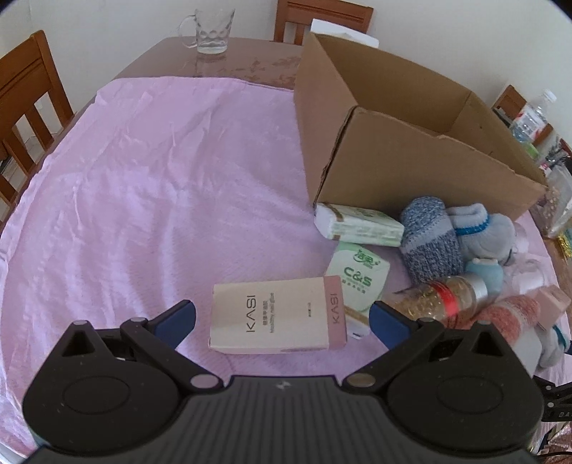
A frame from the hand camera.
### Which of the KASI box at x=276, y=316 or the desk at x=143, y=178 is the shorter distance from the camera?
the KASI box

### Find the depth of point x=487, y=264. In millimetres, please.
185 mm

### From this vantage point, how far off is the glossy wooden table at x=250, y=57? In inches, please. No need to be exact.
17 in

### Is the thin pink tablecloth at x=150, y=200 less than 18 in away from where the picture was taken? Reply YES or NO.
YES

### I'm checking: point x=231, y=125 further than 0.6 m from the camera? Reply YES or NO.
NO

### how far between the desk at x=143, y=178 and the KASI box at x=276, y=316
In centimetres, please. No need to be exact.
18 cm

